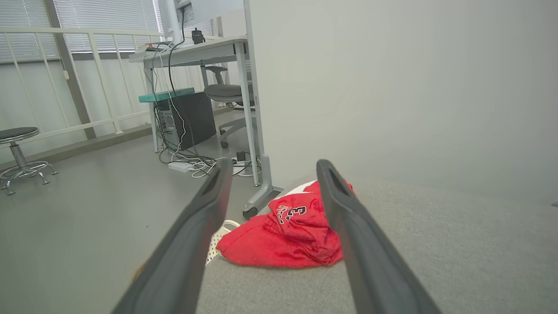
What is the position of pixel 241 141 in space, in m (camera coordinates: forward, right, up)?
(2.043, -0.346, 0.141)

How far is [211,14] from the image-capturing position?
1126 millimetres

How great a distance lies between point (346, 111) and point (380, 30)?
26.3 cm

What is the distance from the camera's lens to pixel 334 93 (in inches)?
29.97

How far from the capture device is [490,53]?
51.0cm

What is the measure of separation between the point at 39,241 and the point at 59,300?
59.5 centimetres

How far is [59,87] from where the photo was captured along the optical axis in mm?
2120

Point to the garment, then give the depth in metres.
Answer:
[286, 238], 0.312 metres

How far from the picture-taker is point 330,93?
2.530 ft

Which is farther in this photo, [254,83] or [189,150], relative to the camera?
[189,150]

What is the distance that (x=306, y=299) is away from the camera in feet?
0.83

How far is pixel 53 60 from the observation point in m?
2.03

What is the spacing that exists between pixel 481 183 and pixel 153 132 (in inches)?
90.61

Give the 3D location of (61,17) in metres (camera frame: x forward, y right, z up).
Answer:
(1.923, -2.061, 1.321)

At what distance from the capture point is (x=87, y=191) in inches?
65.40

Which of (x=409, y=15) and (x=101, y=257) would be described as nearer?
(x=409, y=15)

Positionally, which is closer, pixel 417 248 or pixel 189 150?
pixel 417 248

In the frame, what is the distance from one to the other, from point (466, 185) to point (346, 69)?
1.692 ft
